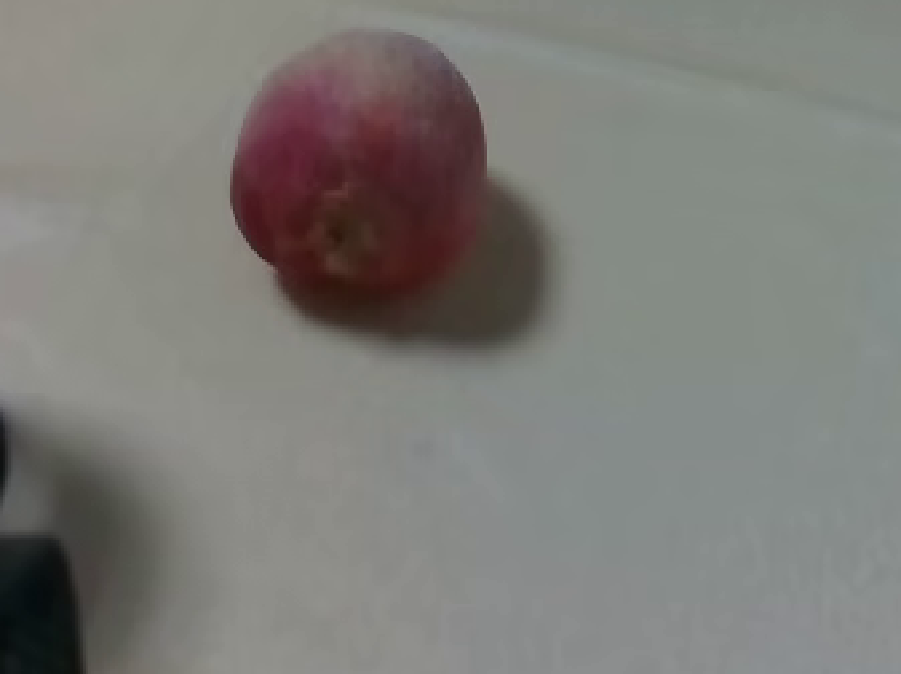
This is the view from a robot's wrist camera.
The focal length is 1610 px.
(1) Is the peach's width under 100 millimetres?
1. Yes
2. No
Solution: 1
